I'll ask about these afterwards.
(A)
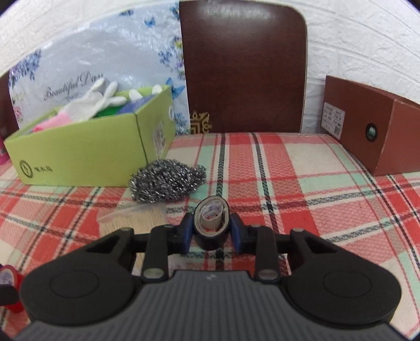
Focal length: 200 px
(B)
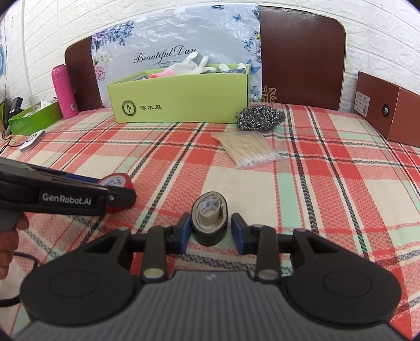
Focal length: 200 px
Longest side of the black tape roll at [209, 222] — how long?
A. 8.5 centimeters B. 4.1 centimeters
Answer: B.
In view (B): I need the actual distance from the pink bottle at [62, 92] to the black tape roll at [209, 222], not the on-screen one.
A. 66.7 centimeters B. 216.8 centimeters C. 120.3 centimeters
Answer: A.
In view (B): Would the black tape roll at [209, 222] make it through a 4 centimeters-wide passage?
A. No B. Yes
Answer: B.
